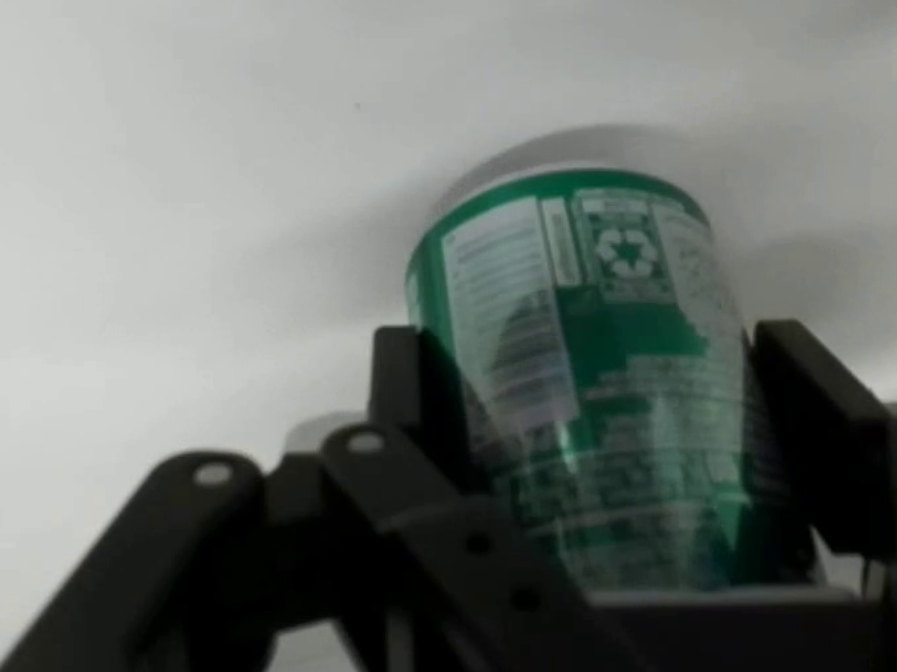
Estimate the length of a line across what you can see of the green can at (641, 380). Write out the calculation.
True size ≈ 4.4 cm
Edges: (467, 430), (744, 351)
Apparent size = √((744 - 467)² + (430 - 351)²) = 288 px
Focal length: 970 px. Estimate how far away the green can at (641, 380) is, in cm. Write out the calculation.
Distance = focal length × true size / apparent size = 970 × 4.4 / 288 = 14.8 cm
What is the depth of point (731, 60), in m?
0.16
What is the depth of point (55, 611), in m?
0.09
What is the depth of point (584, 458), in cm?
13.0
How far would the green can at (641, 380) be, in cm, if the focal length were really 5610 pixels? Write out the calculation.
Distance = focal length × true size / apparent size = 5610 × 4.4 / 288 = 85.7 cm
